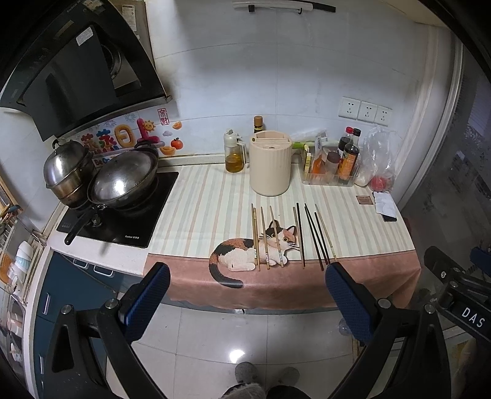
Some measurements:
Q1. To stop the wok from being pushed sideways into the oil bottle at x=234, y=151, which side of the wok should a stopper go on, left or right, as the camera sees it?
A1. right

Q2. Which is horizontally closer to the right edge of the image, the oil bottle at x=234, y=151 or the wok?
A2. the oil bottle

